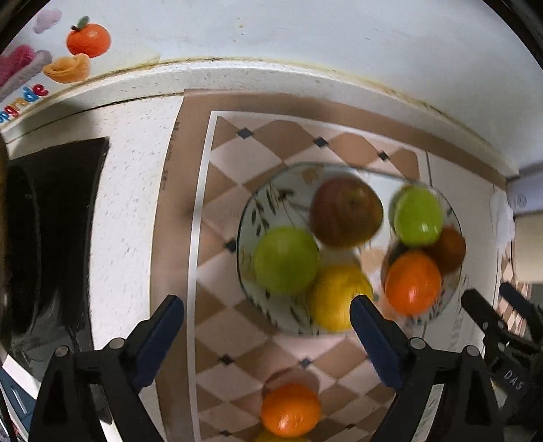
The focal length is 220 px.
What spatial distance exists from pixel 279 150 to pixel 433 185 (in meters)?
0.218

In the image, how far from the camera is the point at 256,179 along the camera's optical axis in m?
0.221

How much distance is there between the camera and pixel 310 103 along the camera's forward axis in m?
0.238

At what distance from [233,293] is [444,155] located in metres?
0.355

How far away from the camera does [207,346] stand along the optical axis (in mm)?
193

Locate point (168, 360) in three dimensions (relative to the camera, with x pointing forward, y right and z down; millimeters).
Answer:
(185, -110, 147)

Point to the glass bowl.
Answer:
(250, 220)

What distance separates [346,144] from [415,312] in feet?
0.644

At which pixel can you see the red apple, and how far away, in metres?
(346,212), 0.159 metres

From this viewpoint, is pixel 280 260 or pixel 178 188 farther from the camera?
pixel 178 188

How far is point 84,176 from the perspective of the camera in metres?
0.198

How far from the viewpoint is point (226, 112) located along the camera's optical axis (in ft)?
0.751

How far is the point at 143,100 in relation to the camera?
223 millimetres

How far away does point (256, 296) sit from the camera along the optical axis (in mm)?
179

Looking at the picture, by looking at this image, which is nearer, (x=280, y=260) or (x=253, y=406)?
(x=280, y=260)

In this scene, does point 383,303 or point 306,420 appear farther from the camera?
point 383,303

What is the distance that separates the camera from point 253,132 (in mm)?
229

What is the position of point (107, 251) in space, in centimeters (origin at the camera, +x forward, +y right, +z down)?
(19.5, -18.1, 3.1)

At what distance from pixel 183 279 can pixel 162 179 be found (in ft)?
0.346
